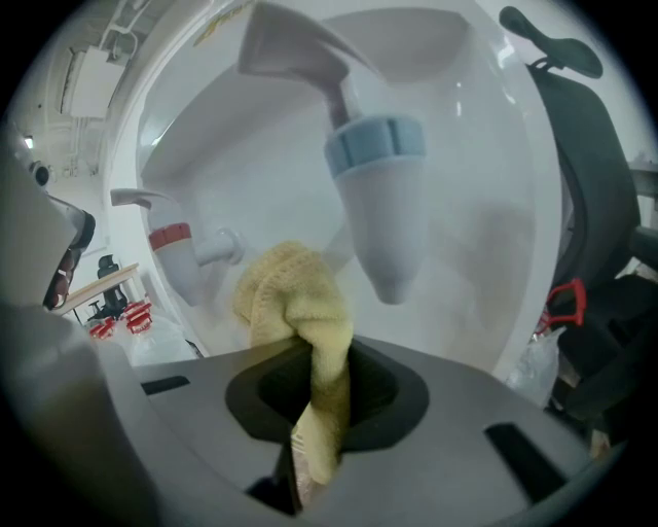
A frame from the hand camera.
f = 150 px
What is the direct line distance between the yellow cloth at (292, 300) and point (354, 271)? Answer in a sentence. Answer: The 3D distance between the yellow cloth at (292, 300) and point (354, 271) comes to 4.1 cm.
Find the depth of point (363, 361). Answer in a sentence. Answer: The depth at point (363, 361) is 7.6 cm.
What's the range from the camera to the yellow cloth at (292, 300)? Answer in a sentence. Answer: The yellow cloth at (292, 300) sits 9.1 cm from the camera.
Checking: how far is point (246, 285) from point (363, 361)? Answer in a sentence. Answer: The estimated distance from point (363, 361) to point (246, 285) is 8.7 cm.
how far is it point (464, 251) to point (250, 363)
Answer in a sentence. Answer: As the crow flies, point (464, 251) to point (250, 363) is 12.7 cm.
